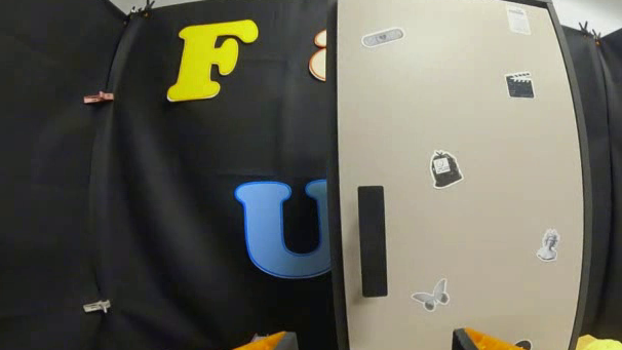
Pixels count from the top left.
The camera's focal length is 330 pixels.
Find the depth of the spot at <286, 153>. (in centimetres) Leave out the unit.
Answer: 89.7
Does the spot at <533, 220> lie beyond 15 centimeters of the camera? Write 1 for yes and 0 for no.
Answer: 1
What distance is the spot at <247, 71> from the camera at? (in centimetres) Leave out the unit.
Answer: 93.1
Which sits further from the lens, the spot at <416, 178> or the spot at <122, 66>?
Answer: spot at <122, 66>
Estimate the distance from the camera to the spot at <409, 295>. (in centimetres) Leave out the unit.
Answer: 38.3
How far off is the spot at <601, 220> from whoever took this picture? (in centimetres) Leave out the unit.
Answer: 79.3
